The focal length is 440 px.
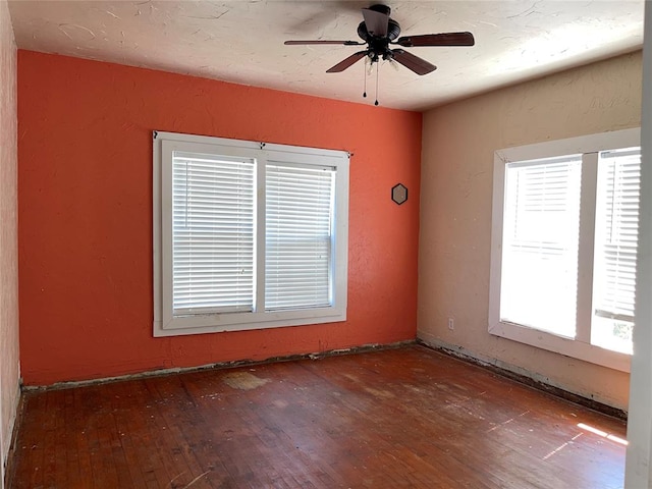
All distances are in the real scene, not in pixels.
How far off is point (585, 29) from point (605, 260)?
1.64 meters

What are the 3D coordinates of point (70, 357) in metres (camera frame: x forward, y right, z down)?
(3.52, -2.04, 0.90)

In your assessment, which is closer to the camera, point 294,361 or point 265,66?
point 265,66

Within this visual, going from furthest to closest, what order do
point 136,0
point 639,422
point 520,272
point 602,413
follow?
point 520,272 > point 602,413 > point 136,0 > point 639,422

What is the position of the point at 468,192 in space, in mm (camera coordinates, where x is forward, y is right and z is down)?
(4477, 1445, -533)

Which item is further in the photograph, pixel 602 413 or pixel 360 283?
pixel 360 283

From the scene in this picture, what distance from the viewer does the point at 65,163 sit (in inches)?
135

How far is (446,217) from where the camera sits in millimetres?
4750

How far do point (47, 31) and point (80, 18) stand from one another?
37 centimetres

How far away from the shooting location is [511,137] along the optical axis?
401cm

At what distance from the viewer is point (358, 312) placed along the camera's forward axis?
4.79m

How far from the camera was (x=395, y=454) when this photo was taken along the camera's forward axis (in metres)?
2.62

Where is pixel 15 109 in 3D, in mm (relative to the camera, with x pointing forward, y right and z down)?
(3180, -2240, -975)

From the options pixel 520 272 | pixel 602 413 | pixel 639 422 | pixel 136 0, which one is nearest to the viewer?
pixel 639 422

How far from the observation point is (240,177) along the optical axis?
4090 mm

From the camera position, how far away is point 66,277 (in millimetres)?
3477

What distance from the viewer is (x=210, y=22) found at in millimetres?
2799

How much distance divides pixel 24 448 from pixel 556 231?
4.04 meters

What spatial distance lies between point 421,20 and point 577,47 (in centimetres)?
122

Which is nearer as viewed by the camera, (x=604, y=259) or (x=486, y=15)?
(x=486, y=15)

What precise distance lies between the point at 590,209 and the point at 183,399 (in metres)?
3.42

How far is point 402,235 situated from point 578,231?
6.30 ft

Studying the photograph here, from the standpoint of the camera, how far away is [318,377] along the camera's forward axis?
3941 mm
